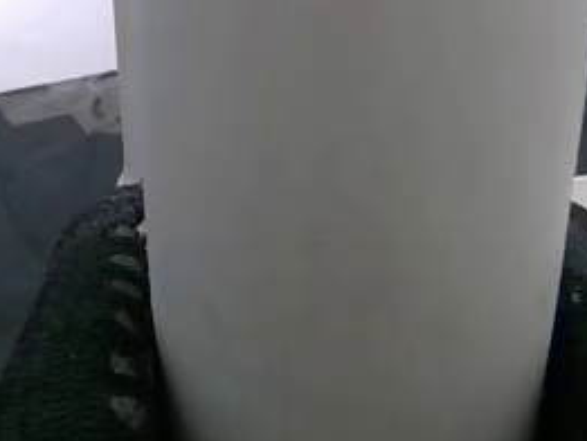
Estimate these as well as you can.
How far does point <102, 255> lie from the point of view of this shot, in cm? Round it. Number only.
7
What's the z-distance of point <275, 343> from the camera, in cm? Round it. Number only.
6
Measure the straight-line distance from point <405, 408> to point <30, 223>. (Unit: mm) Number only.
470
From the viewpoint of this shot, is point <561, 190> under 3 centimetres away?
No
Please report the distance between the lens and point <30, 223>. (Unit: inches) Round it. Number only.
20
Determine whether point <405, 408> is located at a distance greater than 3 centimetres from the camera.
Yes
